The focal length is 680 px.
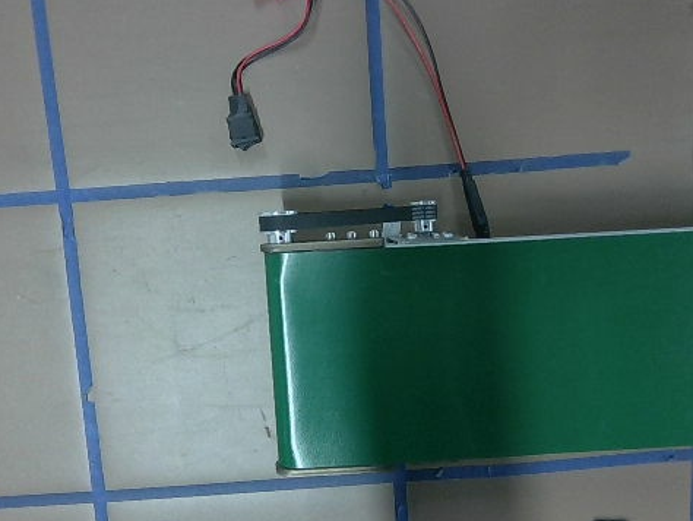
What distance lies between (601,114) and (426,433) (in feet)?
0.883

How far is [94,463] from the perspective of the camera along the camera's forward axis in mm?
526

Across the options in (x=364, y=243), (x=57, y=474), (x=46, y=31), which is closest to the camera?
(x=364, y=243)

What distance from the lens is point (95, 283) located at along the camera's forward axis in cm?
51.2

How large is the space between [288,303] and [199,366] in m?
0.122

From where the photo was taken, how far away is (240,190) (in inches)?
20.06

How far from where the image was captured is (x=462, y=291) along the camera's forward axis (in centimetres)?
44.7

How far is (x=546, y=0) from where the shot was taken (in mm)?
505

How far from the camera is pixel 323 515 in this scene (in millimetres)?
539

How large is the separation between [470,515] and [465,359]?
0.555 feet

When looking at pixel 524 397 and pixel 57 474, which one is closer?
pixel 524 397

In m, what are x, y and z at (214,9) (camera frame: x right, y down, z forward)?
(-0.095, -0.180, 0.495)

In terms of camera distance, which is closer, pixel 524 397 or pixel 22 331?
pixel 524 397

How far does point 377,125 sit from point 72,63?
22.7 cm

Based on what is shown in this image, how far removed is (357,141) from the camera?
51.0cm

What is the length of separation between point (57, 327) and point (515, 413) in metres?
0.345

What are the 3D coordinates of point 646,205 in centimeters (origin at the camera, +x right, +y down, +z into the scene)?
(22.7, -4.1, 52.4)

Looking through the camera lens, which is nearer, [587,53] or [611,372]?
[611,372]

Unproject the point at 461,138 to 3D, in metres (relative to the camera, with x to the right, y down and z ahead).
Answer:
(0.085, -0.091, 0.513)

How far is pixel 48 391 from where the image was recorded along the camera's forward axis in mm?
519

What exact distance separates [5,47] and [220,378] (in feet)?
0.949

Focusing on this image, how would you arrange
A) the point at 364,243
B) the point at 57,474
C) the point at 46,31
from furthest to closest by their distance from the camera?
1. the point at 57,474
2. the point at 46,31
3. the point at 364,243

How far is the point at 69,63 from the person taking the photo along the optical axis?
49.4 cm
